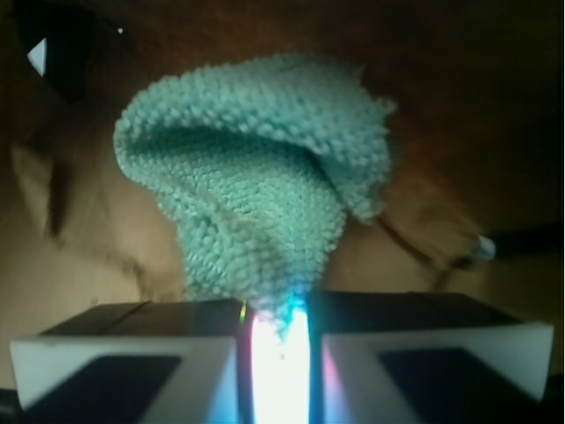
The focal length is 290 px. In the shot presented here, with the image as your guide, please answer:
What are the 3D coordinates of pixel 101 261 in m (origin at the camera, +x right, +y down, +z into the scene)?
(-0.067, 0.018, 0.116)

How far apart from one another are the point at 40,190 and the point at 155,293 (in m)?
0.064

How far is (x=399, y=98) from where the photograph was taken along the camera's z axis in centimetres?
8.4

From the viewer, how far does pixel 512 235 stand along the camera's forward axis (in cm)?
8.8

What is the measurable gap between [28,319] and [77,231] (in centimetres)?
3.9

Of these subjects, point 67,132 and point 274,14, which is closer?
point 274,14

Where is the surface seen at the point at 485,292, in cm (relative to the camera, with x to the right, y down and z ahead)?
(7.4, 2.6, 9.5)

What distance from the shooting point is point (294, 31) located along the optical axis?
0.084 metres

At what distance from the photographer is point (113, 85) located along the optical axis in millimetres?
113

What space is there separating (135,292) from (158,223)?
0.096 feet

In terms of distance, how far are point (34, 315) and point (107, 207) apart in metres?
0.051

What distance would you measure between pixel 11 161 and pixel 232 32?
9.8cm

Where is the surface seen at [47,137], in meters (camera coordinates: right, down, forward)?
(-0.089, -0.032, 0.111)

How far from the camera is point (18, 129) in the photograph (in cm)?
10.4

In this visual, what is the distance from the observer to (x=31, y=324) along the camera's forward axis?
0.106 m

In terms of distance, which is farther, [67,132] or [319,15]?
[67,132]

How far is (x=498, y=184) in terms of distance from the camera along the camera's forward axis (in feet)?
0.282

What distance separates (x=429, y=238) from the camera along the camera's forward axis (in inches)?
4.04

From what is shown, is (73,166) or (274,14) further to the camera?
(73,166)

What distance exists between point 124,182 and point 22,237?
0.046 m

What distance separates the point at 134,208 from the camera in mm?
116
